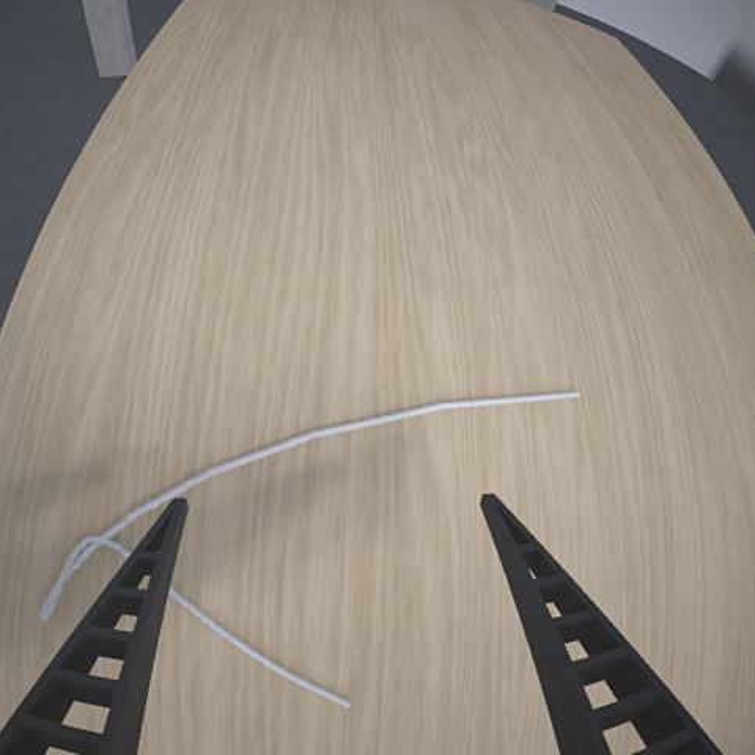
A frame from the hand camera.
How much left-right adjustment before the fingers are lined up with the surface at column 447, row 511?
47 mm to the right
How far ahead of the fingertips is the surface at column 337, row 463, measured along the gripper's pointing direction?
roughly 36 mm
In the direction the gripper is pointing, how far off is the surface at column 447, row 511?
roughly 21 mm
